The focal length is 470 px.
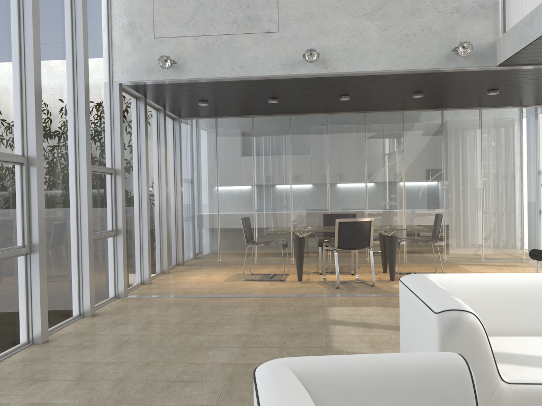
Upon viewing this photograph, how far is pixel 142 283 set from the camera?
6.77 metres

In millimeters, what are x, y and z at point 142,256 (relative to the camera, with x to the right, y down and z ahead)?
(-1851, 775, 6768)

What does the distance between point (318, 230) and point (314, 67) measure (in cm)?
225

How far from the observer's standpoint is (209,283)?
6732mm

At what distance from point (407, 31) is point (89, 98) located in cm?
371

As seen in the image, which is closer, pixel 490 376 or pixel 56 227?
pixel 490 376

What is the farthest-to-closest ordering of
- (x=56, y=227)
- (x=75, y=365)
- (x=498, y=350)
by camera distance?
(x=56, y=227)
(x=75, y=365)
(x=498, y=350)

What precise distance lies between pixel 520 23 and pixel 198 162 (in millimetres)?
5497

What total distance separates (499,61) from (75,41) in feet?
15.4

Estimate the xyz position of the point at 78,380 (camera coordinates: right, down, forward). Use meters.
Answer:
(-1.32, 1.21, 3.20)

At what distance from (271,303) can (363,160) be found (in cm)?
382

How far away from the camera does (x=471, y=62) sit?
18.0 ft

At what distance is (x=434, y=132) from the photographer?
8.21 metres

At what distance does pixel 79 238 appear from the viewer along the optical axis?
4942 mm

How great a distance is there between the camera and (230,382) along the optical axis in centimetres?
312

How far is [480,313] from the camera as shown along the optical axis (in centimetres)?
279

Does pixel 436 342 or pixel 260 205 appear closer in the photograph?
pixel 436 342

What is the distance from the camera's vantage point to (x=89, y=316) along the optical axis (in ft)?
16.3

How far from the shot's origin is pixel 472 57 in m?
5.49

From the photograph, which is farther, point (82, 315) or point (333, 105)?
point (333, 105)

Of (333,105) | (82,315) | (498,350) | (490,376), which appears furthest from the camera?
(333,105)

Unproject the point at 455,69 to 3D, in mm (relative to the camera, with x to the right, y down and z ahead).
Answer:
(2170, -1572, 5521)

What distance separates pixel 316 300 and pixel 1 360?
3234 millimetres
